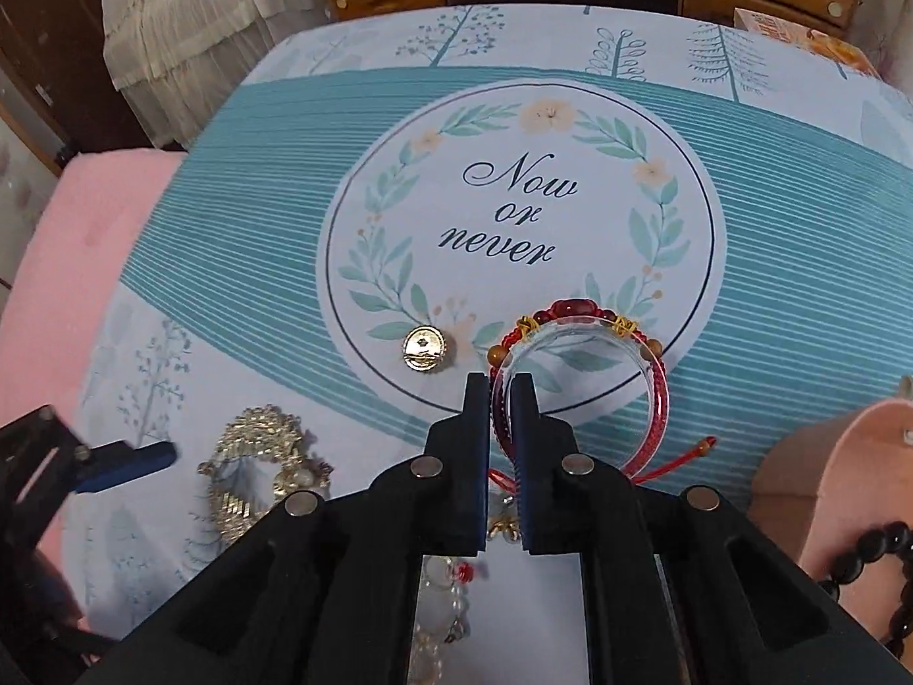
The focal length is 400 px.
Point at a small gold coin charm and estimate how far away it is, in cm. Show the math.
Location: (424, 348)
Edge pixels: (424, 325), (424, 371)
Span in pixels = 371 - 325 = 46 px
Actual span ~ 1.9 cm
Depth = focal length * actual span / span in pixels = 400 * 1.9 / 46 = 16.5 cm
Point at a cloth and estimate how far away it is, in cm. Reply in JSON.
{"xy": [761, 203], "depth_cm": 16.3}
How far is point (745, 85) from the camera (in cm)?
19.9
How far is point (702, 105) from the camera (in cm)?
19.6
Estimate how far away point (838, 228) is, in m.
0.15
